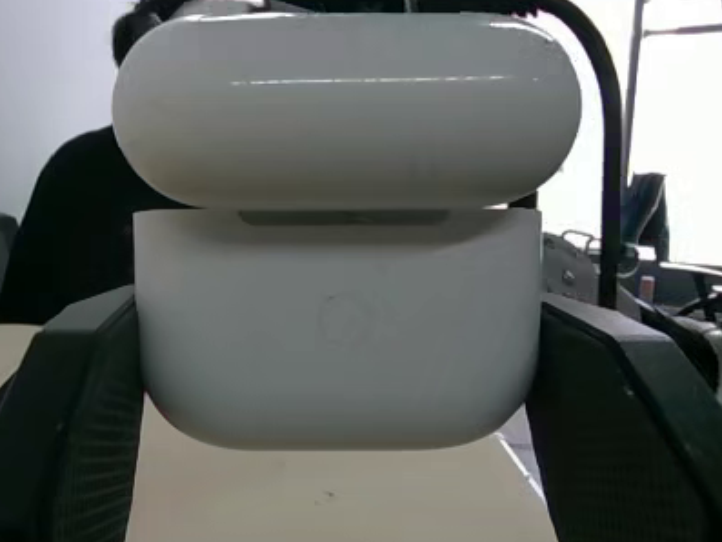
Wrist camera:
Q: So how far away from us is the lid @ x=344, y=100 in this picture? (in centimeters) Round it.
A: about 7 cm
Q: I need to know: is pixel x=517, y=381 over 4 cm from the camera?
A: yes
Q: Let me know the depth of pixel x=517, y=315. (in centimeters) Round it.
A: about 9 cm
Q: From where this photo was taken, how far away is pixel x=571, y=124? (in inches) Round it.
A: about 3 in
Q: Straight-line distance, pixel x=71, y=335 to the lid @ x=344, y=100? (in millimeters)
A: about 38 mm
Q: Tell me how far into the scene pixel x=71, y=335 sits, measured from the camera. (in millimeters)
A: about 74 mm
